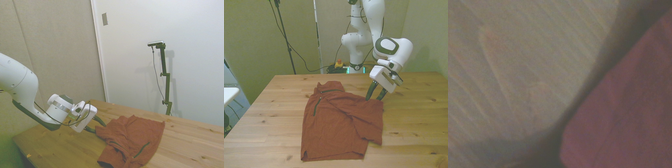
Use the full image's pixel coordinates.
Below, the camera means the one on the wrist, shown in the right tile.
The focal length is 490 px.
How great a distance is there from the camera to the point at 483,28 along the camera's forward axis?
0.487 feet

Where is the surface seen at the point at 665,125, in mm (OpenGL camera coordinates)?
(44, -17, -200)

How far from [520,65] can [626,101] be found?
0.052m

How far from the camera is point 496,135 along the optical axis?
143mm

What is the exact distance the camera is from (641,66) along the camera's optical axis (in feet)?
0.652

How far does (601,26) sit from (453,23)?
6.9cm

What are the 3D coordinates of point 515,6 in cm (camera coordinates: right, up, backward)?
(-1.4, 2.5, -16.0)

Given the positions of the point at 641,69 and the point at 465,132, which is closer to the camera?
the point at 465,132

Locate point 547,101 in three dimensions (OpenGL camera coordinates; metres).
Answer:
(-0.004, -0.006, -0.161)

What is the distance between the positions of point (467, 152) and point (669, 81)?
0.339 ft

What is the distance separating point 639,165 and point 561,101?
0.145 ft

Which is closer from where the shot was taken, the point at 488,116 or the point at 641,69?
the point at 488,116

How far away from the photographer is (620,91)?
0.618ft

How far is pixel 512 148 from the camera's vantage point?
0.146 meters

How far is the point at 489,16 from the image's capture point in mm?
151

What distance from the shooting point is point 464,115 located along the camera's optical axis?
0.448ft

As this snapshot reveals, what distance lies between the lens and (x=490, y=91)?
5.72 inches

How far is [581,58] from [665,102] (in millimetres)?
46

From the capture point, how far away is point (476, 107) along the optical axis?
140 millimetres
